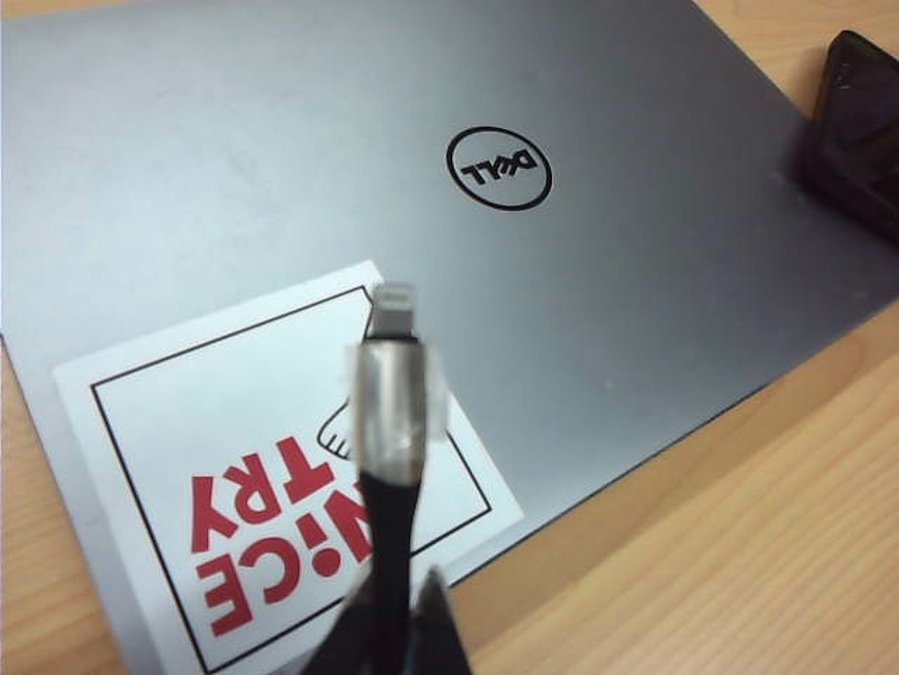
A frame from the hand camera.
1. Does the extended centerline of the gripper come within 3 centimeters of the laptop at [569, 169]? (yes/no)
No.
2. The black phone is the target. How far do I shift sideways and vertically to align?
17.8 centimeters right and 1.6 centimeters up.
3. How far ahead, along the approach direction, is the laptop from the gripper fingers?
17.9 centimeters.
